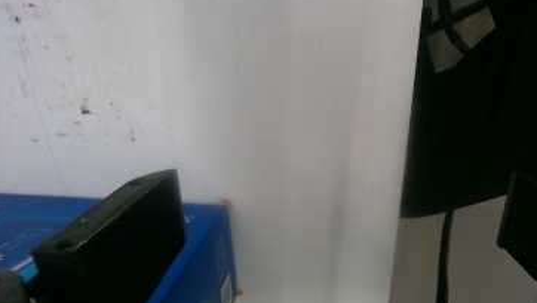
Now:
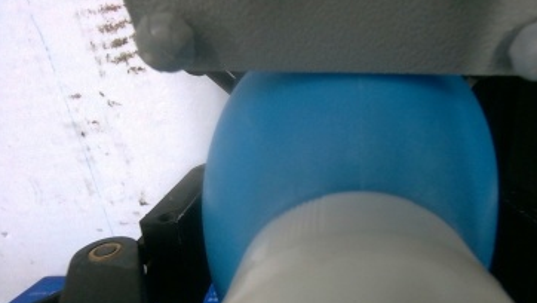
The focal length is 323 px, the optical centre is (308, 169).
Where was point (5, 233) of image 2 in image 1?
out of view
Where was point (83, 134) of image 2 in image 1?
[18, 19]
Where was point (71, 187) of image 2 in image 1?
[3, 85]
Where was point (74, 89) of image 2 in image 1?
out of view
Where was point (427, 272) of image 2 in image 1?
out of view
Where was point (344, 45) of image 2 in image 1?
out of view
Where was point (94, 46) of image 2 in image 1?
out of view
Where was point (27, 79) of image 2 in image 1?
out of view
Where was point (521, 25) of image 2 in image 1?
out of view
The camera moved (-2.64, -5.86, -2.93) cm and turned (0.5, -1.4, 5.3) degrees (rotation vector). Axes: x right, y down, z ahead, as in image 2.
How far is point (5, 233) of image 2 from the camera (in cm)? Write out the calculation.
Same point in image 1: out of view, so can't triangulate
Depth by eye ≈ 31.4 cm
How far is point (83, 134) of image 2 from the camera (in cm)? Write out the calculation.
Same point in image 1: (18, 19)
Lens distortion: small
With the camera's turn undone = (18, 19) rotated by (-0.5, 1.4, -5.3) degrees = (21, 52)
Disparity in y = 52 − 134 = -82 px
Pixels from centre = 52 − 169 = -117 px
Depth = (focal length × move down − pixels from centre × move ahead) ÷ disparity = (323 × (-5.86) − (-117) × (-2.93)) ÷ (-82) = (-1892.78 − 342.81) ÷ (-82) = -2235.59 ÷ (-82) = 27.3 cm
